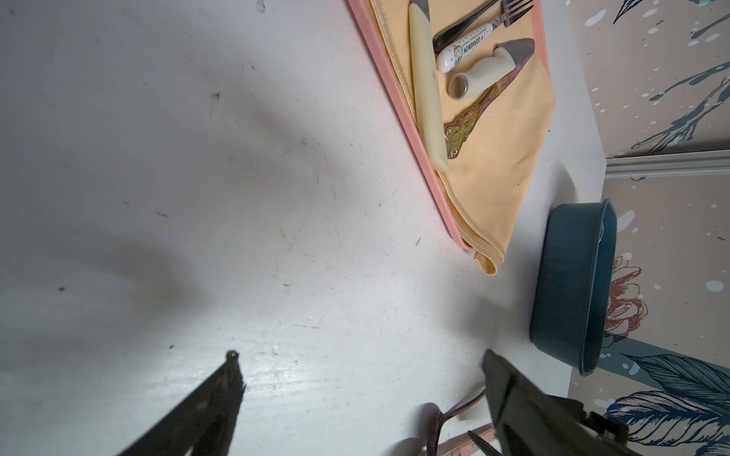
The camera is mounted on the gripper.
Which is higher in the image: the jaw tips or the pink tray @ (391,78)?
In the image, the pink tray @ (391,78) appears higher than the jaw tips.
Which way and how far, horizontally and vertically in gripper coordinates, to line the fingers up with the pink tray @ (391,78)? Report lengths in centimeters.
Go 1.8 centimeters right and 9.2 centimeters up.
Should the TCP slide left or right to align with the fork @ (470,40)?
From what I can see, right.
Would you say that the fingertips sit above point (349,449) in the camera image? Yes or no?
Yes.
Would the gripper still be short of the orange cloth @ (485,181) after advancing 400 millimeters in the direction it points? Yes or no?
No
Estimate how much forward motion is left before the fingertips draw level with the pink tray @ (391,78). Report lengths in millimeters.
Looks like 126 millimeters.
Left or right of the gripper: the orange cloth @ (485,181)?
Right for the orange cloth @ (485,181).
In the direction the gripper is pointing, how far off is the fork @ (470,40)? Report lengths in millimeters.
Still 181 millimeters.
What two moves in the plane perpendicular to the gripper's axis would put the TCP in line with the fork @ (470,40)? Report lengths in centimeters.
Move the gripper 8.5 centimeters right and 11.8 centimeters up.
